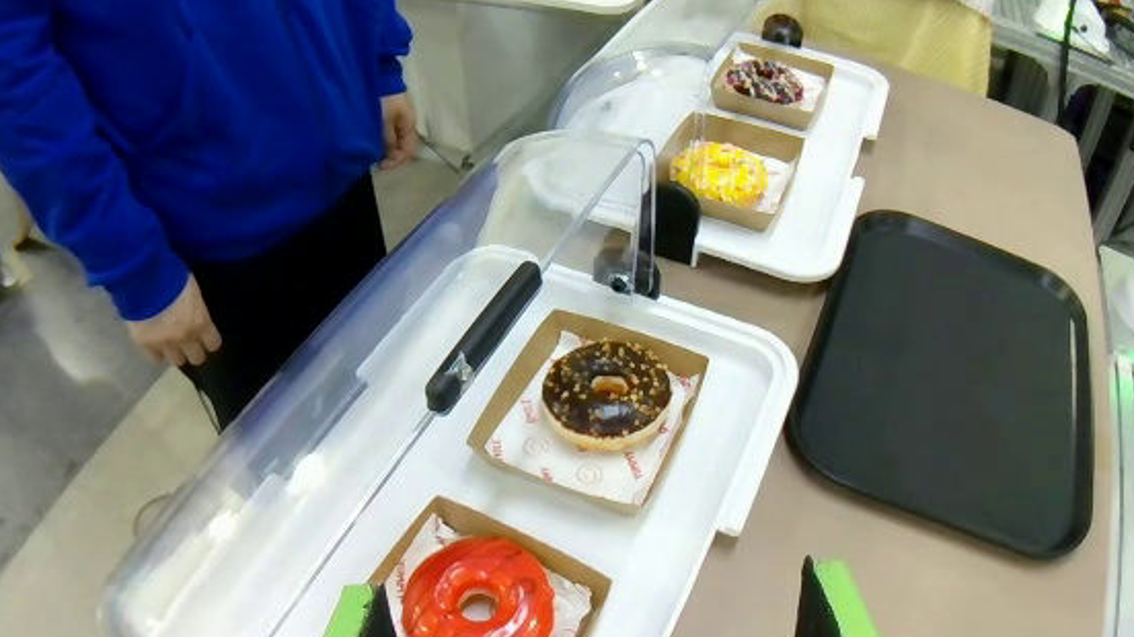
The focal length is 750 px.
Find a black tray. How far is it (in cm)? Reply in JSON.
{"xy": [941, 405], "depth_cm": 54.6}
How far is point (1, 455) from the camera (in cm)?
163.7
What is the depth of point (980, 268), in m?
0.649
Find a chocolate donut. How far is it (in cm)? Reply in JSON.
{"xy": [609, 387], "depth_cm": 53.6}
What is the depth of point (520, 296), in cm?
35.4
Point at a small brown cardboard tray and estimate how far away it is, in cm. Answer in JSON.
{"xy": [467, 520], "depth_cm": 46.8}
